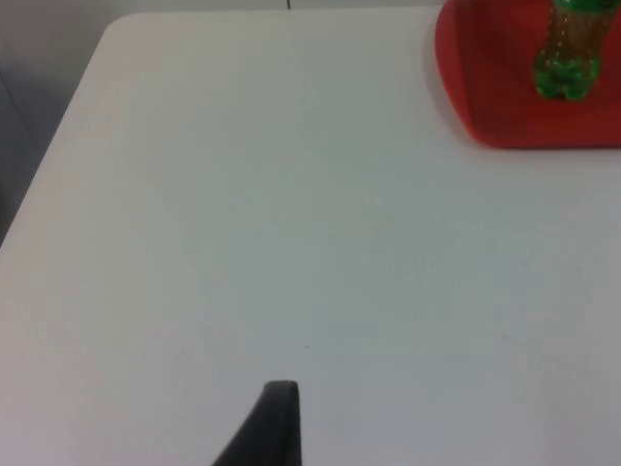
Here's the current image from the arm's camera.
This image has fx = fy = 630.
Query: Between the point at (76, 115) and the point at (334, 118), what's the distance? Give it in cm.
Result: 26.0 centimeters
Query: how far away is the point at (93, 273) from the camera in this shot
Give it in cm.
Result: 50.9 centimeters
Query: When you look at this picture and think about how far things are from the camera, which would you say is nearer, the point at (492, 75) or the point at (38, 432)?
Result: the point at (38, 432)
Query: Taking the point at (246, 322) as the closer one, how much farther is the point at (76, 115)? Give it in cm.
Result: 17.8 centimeters
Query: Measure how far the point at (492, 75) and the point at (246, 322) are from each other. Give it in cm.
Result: 36.3 centimeters
